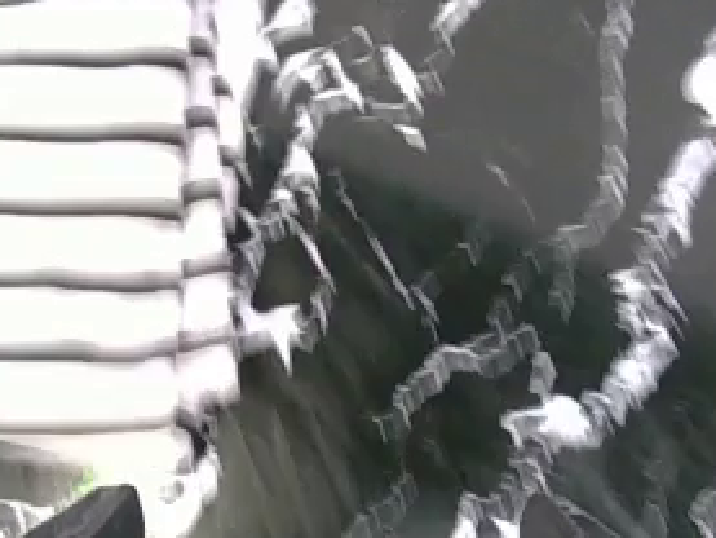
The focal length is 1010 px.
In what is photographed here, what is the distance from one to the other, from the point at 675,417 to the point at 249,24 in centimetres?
15.5

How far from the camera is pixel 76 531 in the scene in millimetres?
117

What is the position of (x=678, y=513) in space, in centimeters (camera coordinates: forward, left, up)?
(26.4, -8.6, -6.5)

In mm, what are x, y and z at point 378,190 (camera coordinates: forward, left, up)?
(275, -5, 20)

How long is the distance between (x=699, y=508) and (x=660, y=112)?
0.348 ft

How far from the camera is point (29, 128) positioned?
260mm

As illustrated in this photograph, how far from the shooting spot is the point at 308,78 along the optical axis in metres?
0.28

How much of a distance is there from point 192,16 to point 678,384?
15.9 centimetres

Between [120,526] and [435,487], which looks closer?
[120,526]

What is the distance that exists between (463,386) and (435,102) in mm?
76

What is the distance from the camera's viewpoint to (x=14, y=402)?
248mm

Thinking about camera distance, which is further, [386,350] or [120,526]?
[386,350]

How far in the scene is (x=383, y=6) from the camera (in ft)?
0.92

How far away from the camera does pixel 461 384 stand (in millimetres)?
269

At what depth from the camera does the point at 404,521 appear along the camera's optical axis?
26.5cm

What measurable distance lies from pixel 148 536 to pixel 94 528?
6.06 inches

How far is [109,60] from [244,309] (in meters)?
0.07

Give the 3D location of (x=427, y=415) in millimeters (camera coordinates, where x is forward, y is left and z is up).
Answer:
(268, -19, -39)

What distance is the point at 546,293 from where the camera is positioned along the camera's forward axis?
271mm

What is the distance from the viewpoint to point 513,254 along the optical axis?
273 mm
